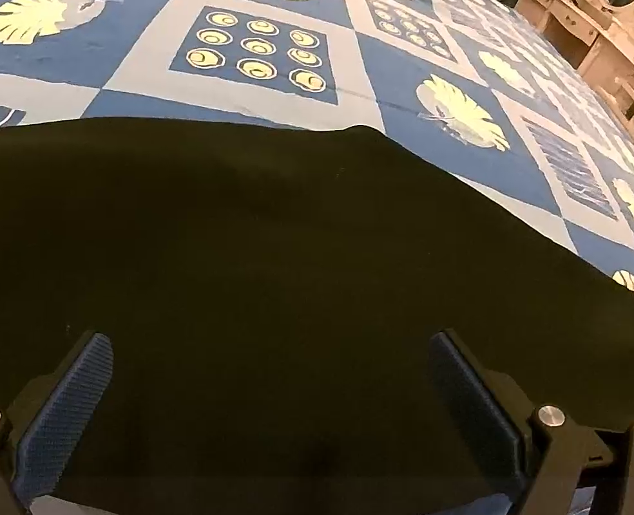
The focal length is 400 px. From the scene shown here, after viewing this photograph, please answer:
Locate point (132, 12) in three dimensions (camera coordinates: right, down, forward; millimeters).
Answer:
(-178, -243, 305)

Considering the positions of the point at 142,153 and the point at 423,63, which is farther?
the point at 423,63

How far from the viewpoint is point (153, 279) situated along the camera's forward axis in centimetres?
15.6

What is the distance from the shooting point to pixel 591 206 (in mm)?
420

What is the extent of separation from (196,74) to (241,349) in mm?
226

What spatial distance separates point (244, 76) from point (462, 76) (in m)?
0.345

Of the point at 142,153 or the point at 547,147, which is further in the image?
the point at 547,147

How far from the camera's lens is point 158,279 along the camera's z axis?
0.156 m

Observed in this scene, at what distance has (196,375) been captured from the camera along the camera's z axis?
14.1 centimetres

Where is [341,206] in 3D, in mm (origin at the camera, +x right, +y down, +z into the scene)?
(14, -28, 220)

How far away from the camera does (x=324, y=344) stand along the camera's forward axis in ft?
0.556

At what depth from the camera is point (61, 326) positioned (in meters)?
0.127

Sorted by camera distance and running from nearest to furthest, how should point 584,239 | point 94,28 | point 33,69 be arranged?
point 33,69
point 94,28
point 584,239

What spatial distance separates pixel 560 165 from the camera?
44.9 centimetres

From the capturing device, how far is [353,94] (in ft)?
1.094

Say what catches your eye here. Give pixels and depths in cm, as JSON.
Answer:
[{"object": "bedspread", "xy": [153, 61], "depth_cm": 26.8}, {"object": "black pants", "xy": [215, 243], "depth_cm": 17.8}]

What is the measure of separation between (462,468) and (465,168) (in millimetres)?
267

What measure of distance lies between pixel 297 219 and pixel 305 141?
63 millimetres
